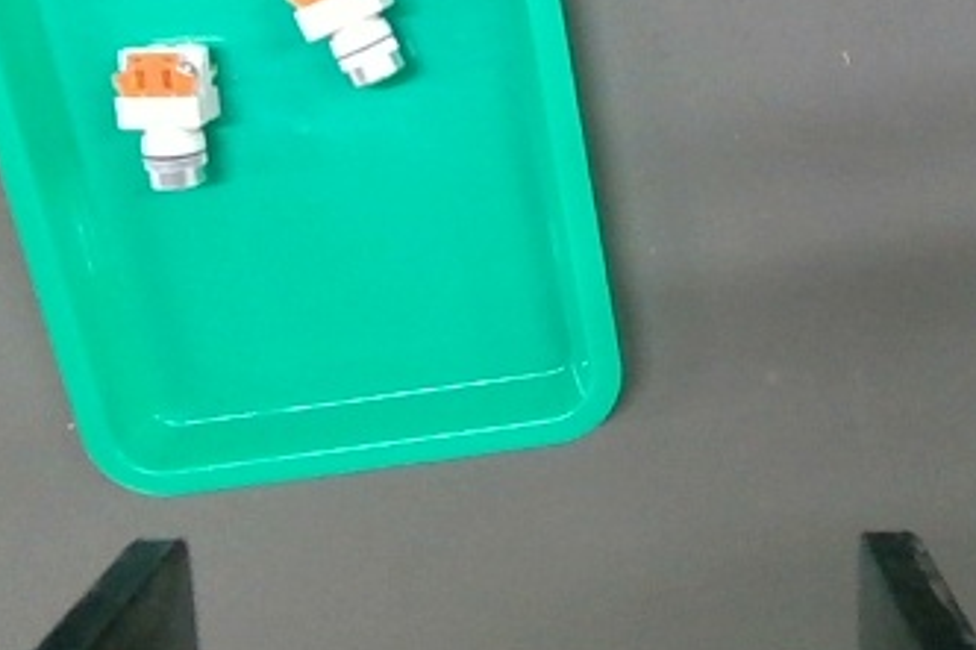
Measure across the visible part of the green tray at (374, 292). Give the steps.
True size ≈ 26.1 cm
Edges: (1, 161), (569, 63)
Apparent size = √((569 − 1)² + (161 − 63)²) = 576 px
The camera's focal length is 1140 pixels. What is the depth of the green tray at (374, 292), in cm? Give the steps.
Depth = focal length × true size ÷ apparent size = 1140 × 26.1 ÷ 576 = 51.7 cm
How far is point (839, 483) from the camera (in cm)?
57.9
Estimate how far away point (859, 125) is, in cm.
53.2
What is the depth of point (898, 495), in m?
0.581
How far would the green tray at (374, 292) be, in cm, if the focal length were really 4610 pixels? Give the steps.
Depth = focal length × true size ÷ apparent size = 4610 × 26.1 ÷ 576 = 208.9 cm
